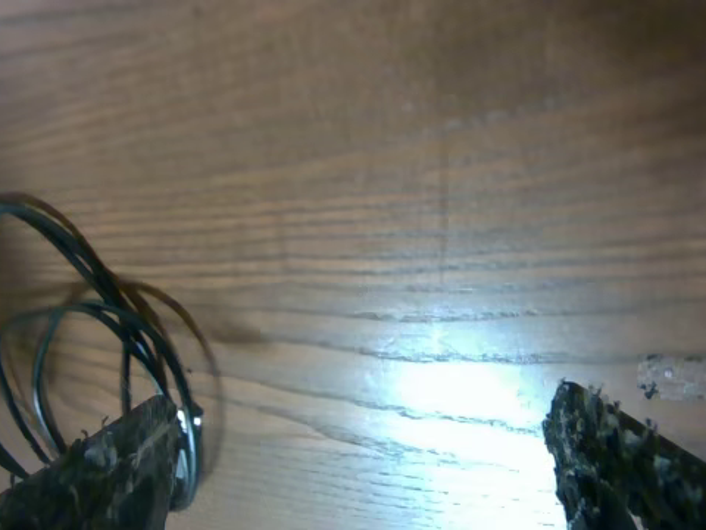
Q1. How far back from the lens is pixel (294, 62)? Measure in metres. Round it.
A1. Its depth is about 0.18 metres.

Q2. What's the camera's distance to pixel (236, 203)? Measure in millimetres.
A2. The camera is 203 millimetres from pixel (236, 203).

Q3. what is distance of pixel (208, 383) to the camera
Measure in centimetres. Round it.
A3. It's 24 centimetres away.

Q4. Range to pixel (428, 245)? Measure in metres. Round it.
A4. About 0.18 metres from the camera.

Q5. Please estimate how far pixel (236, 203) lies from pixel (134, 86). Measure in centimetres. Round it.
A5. roughly 7 centimetres

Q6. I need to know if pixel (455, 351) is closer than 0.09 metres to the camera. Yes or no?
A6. no

